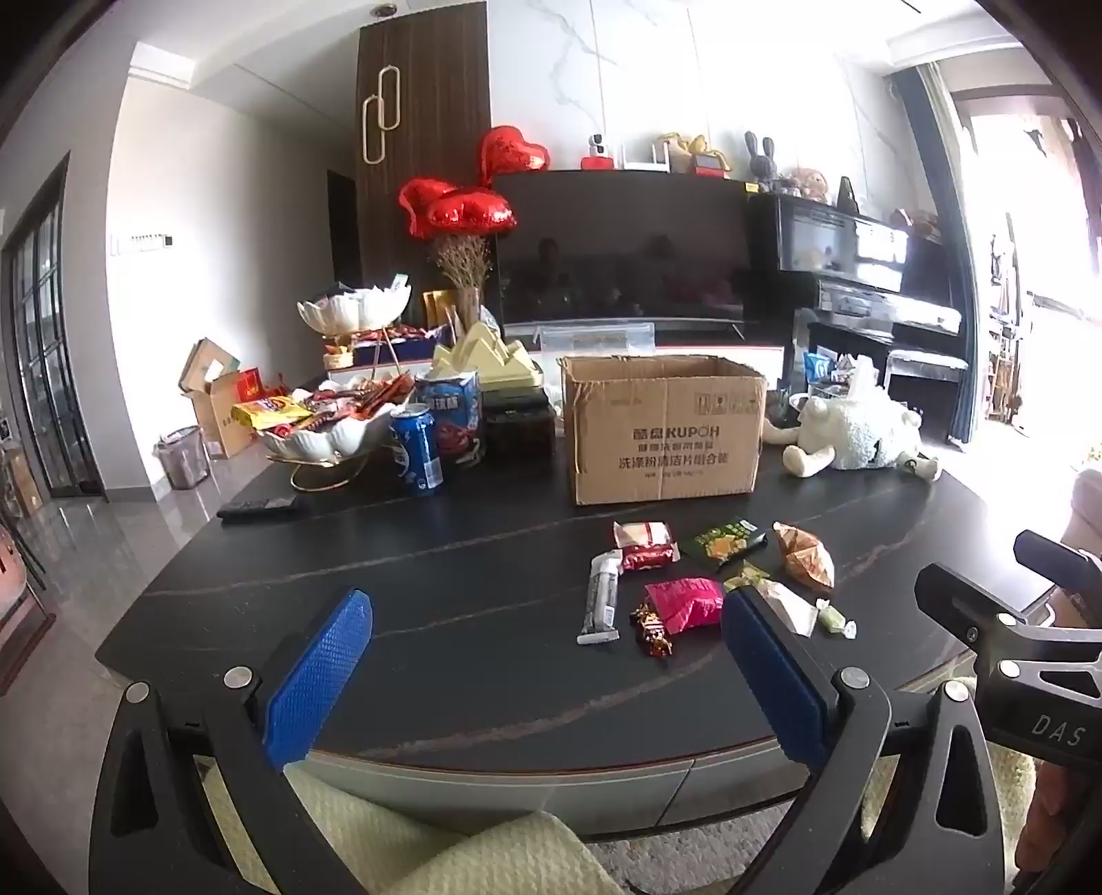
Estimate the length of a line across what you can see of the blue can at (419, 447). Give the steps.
True size ≈ 5.8 cm
Endpoints: (394, 452), (437, 445)
Size in the image = √((437 - 394)² + (452 - 445)²) = 44 px
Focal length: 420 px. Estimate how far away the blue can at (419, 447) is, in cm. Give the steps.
Distance from the camera = focal length · true size / size in the image = 420 · 5.8 / 44 = 55.4 cm
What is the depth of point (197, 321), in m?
1.732
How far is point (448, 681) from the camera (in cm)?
29.1
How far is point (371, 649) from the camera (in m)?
0.318
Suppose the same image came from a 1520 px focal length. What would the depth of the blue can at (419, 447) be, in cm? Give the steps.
Distance from the camera = focal length · true size / size in the image = 1520 · 5.8 / 44 = 200.4 cm
